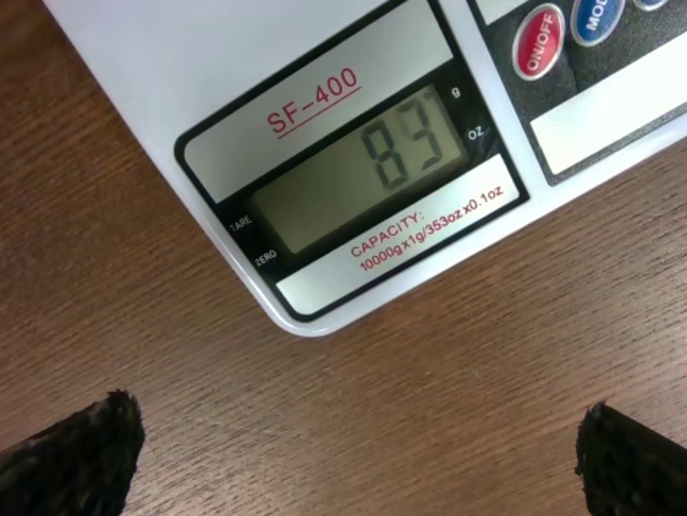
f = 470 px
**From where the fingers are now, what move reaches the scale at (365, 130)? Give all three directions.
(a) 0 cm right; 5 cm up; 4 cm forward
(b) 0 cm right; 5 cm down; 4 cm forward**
a

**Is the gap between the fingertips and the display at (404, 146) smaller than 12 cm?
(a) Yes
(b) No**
a

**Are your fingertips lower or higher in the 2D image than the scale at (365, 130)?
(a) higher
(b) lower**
b

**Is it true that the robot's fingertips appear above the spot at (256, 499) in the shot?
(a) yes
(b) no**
a

